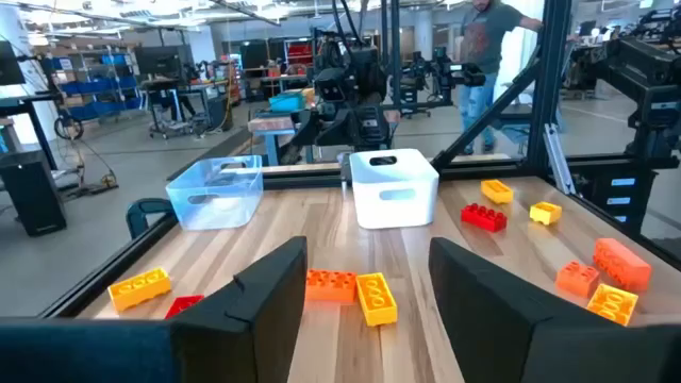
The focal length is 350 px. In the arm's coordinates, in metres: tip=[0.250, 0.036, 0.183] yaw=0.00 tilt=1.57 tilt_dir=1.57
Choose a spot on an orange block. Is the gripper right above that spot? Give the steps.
Orange block: at (615, 260)
Spot straight below the gripper: below the image
Offset right in the image ≈ 0.294 m
Offset up in the image ≈ 0.254 m
Image right, in the arm's axes = (cos(yaw), sin(yaw)) = (cos(0.00), sin(0.00)) = (1.000, 0.000)
Image up, in the arm's axes = (-sin(yaw), cos(yaw)) = (0.000, 1.000)
Move = offset right × image right + offset up × image up = 0.294 × (1.000, 0.000) + 0.254 × (0.000, 1.000) = (0.294, 0.254) m
New position = tip + move = (0.250, 0.036) + (0.294, 0.254) = (0.544, 0.290) m
Distance to move = √(0.294² + 0.254²) = 0.389 m
Lined up (within 0.02 m)? 0.389 ≥ 0.02, so no
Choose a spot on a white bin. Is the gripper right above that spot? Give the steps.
White bin: at (394, 187)
Spot straight below the gripper: below the image
Offset right in the image ≈ 0.057 m
Offset up in the image ≈ 0.412 m
Image right, in the arm's axes = (cos(yaw), sin(yaw)) = (cos(0.00), sin(0.00)) = (1.000, 0.000)
Image up, in the arm's axes = (-sin(yaw), cos(yaw)) = (0.000, 1.000)
Move = offset right × image right + offset up × image up = 0.057 × (1.000, 0.000) + 0.412 × (0.000, 1.000) = (0.057, 0.412) m
New position = tip + move = (0.250, 0.036) + (0.057, 0.412) = (0.307, 0.448) m
Distance to move = √(0.057² + 0.412²) = 0.416 m
Lined up (within 0.02 m)? 0.416 ≥ 0.02, so no
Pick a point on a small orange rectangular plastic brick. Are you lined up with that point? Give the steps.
Small orange rectangular plastic brick: at (613, 302)
Spot straight below the gripper: below the image
Offset right in the image ≈ 0.241 m
Offset up in the image ≈ 0.183 m
Image right, in the arm's axes = (cos(yaw), sin(yaw)) = (cos(0.00), sin(0.00)) = (1.000, 0.000)
Image up, in the arm's axes = (-sin(yaw), cos(yaw)) = (0.000, 1.000)
Move = offset right × image right + offset up × image up = 0.241 × (1.000, 0.000) + 0.183 × (0.000, 1.000) = (0.241, 0.183) m
New position = tip + move = (0.250, 0.036) + (0.241, 0.183) = (0.491, 0.219) m
Distance to move = √(0.241² + 0.183²) = 0.303 m
Lined up (within 0.02 m)? 0.303 ≥ 0.02, so no
